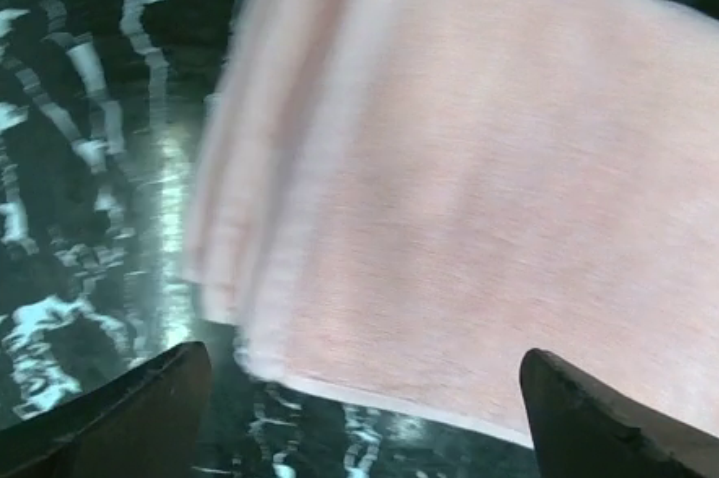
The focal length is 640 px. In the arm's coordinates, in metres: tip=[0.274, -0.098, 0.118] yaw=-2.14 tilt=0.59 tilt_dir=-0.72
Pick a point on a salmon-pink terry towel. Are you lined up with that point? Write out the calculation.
Salmon-pink terry towel: at (550, 158)
Spot straight below the gripper: (341, 262)
Error right in the image ≈ 0.078 m
Error up in the image ≈ 0.041 m
Image right, in the arm's axes = (cos(yaw), sin(yaw)) = (cos(-2.14), sin(-2.14)) = (-0.539, -0.842)
Image up, in the arm's axes = (-sin(yaw), cos(yaw)) = (0.842, -0.539)
Move = error right × image right + error up × image up = 0.078 × (-0.539, -0.842) + 0.041 × (0.842, -0.539) = (-0.008, -0.088) m
Goal = tip + move = (0.274, -0.098) + (-0.008, -0.088) = (0.266, -0.186) m
Distance to move = √((-0.008)² + (-0.088)²) = 0.088 m
Lined up (within 0.02 m)? 0.088 ≥ 0.02, so no
